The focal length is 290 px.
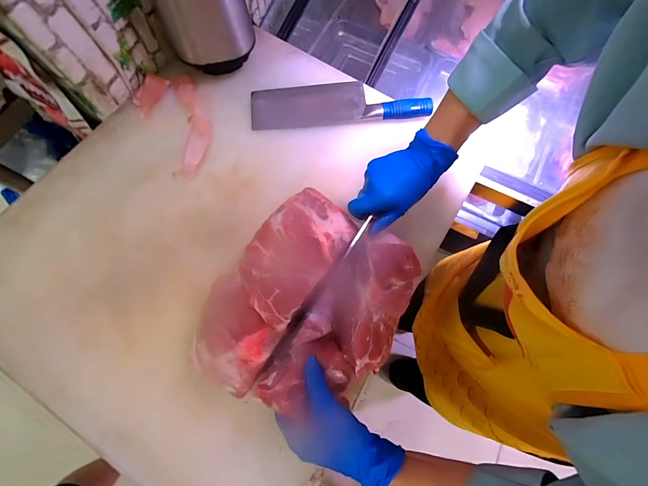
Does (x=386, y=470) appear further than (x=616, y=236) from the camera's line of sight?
Yes

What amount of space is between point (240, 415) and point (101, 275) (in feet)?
0.94

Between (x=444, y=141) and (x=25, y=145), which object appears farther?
(x=25, y=145)

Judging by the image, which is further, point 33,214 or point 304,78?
point 304,78

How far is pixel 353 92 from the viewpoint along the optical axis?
1.770 ft

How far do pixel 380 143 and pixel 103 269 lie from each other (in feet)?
1.57

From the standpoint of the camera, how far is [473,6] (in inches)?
40.22

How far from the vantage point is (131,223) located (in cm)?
44.3

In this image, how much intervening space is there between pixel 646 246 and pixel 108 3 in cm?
68.4

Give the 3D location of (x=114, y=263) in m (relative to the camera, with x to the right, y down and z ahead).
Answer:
(-0.306, 0.030, 0.426)

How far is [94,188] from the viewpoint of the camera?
45.7 centimetres

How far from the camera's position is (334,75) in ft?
1.80

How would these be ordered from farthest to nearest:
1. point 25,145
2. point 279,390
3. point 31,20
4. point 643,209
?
point 25,145 → point 31,20 → point 279,390 → point 643,209

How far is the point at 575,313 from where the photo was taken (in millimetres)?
223

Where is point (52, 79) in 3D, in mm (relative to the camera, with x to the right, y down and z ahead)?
(-406, -244, 436)

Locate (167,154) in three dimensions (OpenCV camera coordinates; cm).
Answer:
(-26.5, -14.9, 49.2)

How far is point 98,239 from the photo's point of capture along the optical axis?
16.69 inches

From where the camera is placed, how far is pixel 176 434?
0.40 meters

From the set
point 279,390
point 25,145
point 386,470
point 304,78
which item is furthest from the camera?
point 25,145

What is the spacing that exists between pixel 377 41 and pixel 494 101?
0.83m

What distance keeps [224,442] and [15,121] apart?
2.375ft

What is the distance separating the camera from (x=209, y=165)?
0.49m

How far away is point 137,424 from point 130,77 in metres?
0.55
